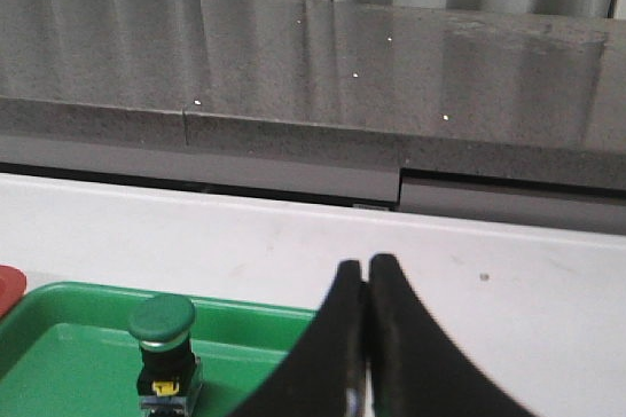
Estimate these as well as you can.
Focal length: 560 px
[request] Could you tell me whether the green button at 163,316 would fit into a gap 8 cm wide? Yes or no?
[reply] Yes.
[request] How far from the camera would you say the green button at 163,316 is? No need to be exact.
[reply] Approx. 13 in.
